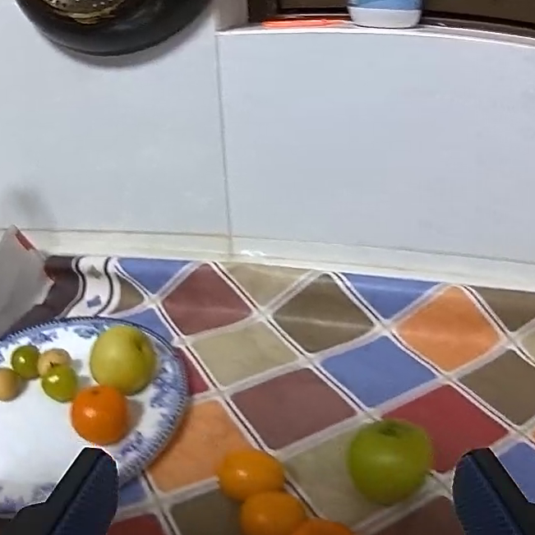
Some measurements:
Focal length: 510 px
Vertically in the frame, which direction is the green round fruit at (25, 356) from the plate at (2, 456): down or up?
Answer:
Up.
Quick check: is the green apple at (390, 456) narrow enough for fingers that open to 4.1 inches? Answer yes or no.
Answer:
Yes.
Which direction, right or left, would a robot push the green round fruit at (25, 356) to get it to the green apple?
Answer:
Right.
